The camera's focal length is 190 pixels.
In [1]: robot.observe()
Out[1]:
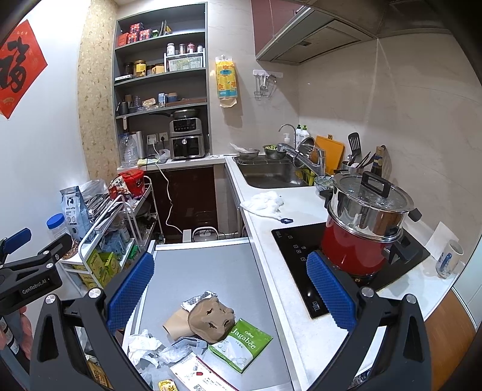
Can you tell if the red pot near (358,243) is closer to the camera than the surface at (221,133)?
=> Yep
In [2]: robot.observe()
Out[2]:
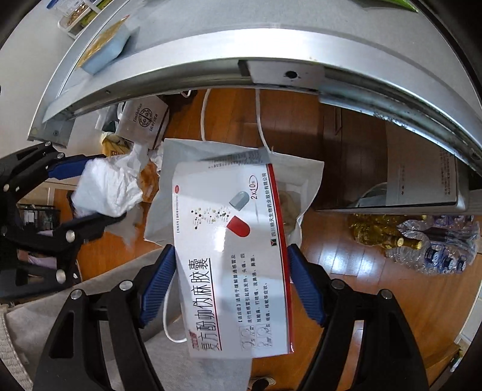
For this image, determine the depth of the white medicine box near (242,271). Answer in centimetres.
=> It's 10.1cm away.
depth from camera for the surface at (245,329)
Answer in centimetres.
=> The camera is 9.0cm from the surface at (245,329).
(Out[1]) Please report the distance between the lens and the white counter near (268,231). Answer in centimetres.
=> I'd say 53.0cm.
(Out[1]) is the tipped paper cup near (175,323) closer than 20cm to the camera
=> Nope
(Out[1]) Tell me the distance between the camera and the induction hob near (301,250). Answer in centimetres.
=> Estimated at 44.5cm.
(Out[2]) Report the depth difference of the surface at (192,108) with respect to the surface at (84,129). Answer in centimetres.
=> by 35.1cm
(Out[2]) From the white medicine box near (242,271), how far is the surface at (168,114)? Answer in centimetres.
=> roughly 95.4cm
